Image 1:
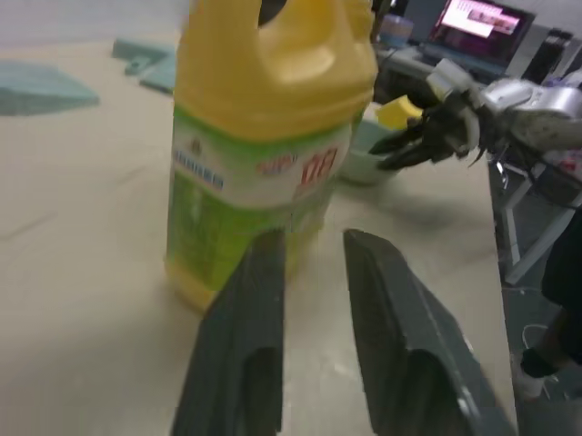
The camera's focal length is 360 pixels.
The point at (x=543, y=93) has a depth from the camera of 39.5 cm.
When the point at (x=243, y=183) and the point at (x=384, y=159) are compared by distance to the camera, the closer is the point at (x=243, y=183).
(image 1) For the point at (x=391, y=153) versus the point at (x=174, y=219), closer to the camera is the point at (x=174, y=219).
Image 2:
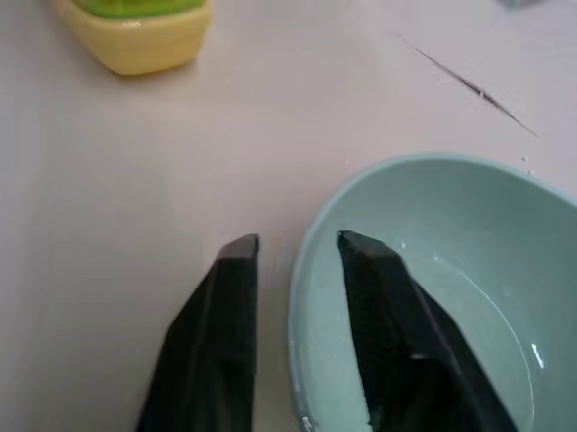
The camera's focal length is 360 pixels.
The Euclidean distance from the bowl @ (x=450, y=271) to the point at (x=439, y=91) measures 13.8 cm.
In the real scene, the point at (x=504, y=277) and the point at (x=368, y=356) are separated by 9.6 cm, point to point.
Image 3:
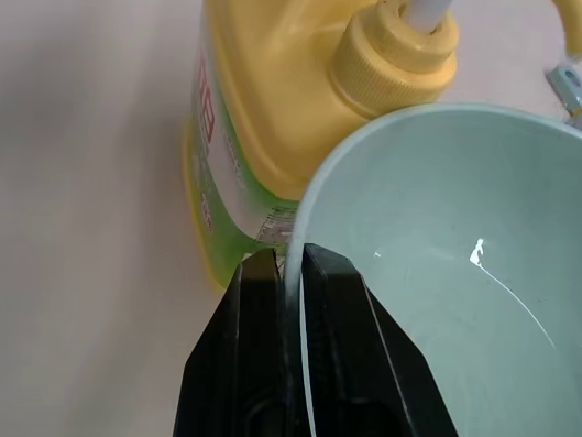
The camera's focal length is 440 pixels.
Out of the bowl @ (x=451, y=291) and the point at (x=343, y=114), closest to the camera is the point at (x=343, y=114).
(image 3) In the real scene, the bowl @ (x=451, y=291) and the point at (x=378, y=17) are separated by 8.7 cm, point to point.
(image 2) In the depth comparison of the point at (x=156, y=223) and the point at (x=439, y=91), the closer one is the point at (x=156, y=223).
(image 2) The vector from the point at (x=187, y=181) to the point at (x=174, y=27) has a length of 6.4 cm.
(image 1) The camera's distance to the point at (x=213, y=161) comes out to 17.3 cm.
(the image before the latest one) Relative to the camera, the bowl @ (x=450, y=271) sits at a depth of 14.4 cm.
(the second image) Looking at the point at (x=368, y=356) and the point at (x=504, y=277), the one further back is the point at (x=504, y=277).
